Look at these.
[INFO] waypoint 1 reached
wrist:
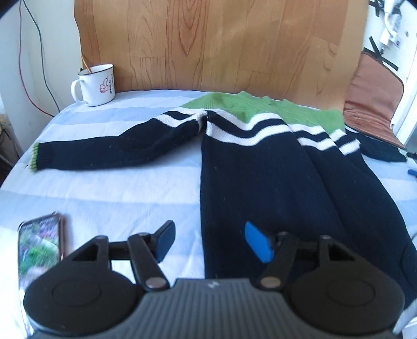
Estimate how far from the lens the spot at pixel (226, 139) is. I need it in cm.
It's 29.1cm away.
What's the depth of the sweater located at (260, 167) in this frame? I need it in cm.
About 25.3cm.
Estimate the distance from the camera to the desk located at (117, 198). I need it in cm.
Approximately 20.3cm.
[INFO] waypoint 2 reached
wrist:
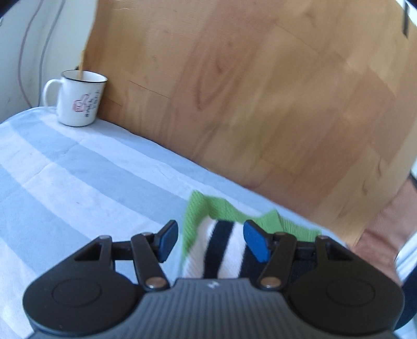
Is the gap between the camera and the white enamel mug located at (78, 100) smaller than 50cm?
Yes
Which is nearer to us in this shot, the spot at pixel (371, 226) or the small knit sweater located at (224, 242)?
The small knit sweater located at (224, 242) is nearer.
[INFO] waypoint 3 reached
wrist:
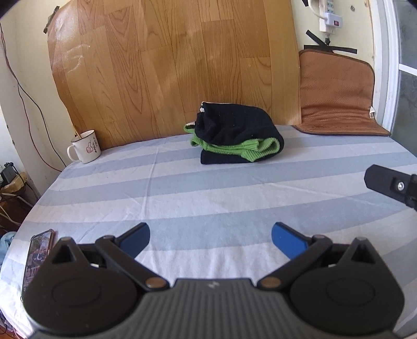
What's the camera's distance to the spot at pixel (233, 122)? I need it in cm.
That's 42.4cm.
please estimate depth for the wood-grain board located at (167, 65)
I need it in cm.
It's 45.1cm away.
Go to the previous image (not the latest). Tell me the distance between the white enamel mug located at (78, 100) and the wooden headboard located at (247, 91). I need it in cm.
About 27.0cm.
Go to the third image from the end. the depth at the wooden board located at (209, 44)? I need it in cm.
I'd estimate 36.1cm.
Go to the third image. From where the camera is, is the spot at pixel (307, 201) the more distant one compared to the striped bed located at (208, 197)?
No
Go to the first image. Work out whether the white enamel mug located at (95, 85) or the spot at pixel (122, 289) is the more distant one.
The white enamel mug located at (95, 85), by depth.
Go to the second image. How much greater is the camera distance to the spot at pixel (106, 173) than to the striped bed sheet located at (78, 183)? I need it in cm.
The gap is 3.5cm.
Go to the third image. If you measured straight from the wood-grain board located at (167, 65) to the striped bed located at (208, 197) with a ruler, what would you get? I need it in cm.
Straight line: 38.2cm.
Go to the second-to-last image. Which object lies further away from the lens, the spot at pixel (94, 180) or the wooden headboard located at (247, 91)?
the wooden headboard located at (247, 91)
